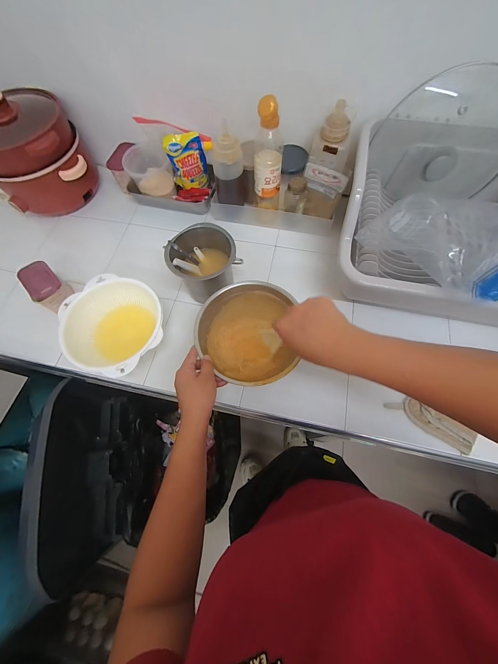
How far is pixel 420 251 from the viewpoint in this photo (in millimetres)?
495

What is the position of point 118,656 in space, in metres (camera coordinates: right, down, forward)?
(-0.125, 0.310, 0.240)

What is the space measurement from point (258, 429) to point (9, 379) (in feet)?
3.337

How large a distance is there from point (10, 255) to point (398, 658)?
0.937m

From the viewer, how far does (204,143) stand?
576 mm

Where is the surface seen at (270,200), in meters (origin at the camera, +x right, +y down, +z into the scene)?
(0.055, -0.337, 0.643)

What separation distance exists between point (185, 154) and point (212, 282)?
0.322 m

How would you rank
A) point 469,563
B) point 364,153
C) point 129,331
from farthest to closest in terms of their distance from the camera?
point 129,331, point 364,153, point 469,563

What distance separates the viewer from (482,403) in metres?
0.228

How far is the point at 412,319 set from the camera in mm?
598

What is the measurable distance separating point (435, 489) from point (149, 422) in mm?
1257

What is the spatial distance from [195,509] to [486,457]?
1.520 ft

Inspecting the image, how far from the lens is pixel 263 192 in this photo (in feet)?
1.879

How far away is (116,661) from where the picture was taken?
0.779 ft

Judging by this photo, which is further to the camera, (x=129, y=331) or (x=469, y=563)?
(x=129, y=331)

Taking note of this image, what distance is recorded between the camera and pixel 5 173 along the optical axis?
562 mm

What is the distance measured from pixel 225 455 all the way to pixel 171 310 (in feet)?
1.542

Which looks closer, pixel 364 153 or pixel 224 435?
pixel 364 153

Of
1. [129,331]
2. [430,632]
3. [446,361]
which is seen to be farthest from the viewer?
[129,331]

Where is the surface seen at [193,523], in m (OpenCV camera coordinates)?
(-0.067, 0.232, 0.305)

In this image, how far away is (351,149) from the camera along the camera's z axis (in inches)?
20.11

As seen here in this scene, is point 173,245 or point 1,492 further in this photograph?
point 1,492

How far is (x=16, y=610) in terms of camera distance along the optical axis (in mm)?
544
